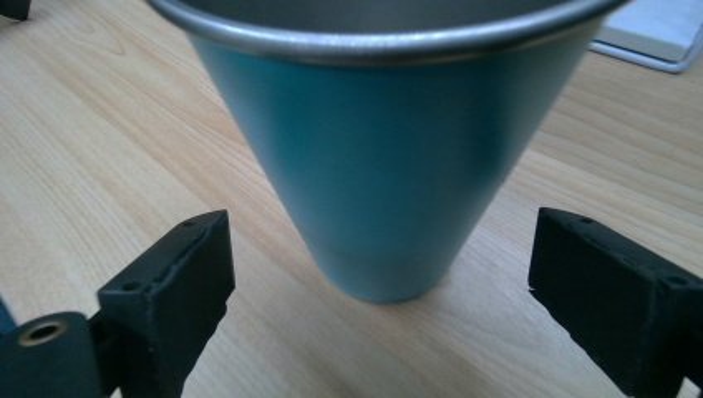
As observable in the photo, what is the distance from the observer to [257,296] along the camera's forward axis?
152 mm

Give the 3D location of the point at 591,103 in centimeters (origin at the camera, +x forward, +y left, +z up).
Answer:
(19.6, -13.2, 5.2)

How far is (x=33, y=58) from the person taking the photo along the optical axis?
0.26 metres

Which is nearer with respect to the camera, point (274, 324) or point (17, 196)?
point (274, 324)

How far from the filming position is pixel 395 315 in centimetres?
14.3

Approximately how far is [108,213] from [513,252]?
195 mm

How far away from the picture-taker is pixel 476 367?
131mm

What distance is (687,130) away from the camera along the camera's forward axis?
18.2cm

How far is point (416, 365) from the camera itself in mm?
133

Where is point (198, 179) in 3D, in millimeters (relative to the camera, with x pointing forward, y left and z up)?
(190, 80, 10)

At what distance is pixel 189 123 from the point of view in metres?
0.21

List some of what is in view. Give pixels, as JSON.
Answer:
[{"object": "upright teal cup", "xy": [390, 156]}]

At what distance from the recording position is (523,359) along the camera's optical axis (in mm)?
132

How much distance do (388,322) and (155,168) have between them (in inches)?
5.86

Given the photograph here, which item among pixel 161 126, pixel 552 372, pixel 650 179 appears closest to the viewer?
pixel 552 372

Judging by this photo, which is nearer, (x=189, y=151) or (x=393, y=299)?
(x=393, y=299)

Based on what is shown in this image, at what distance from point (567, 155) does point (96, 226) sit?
9.35 inches

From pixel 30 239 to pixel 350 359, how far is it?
6.46 inches
